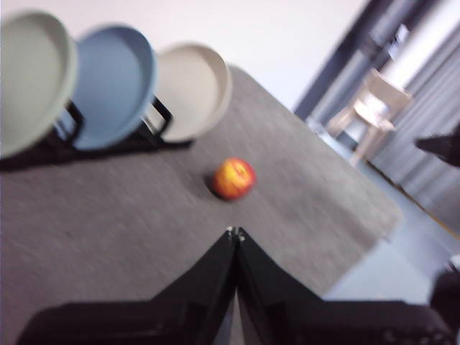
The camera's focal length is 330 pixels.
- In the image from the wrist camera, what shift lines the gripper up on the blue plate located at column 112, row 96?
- Left by 18.3 cm and up by 0.7 cm.
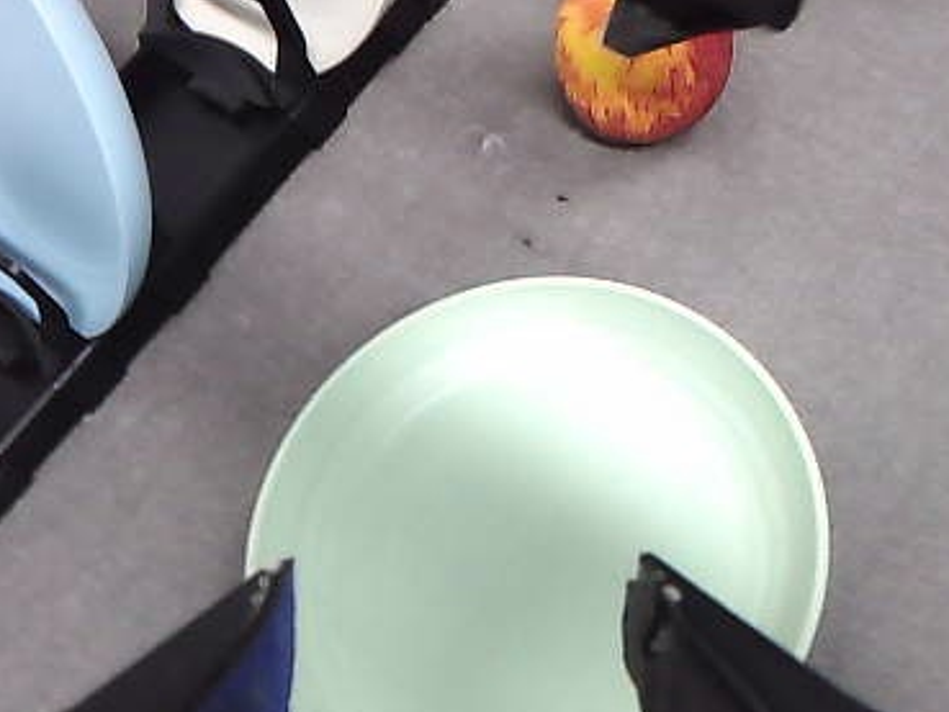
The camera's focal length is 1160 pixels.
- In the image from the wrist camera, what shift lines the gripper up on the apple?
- Right by 6.4 cm and up by 0.9 cm.
